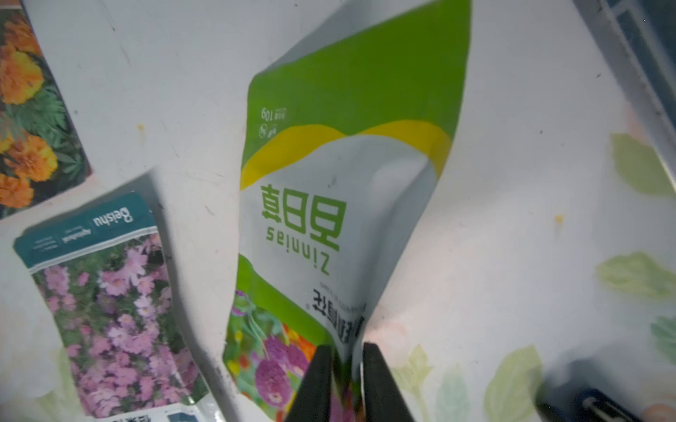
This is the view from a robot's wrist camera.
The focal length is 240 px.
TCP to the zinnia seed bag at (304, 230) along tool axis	3.4 centimeters
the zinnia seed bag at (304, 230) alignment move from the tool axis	left: 1.8 centimeters and up: 3.3 centimeters
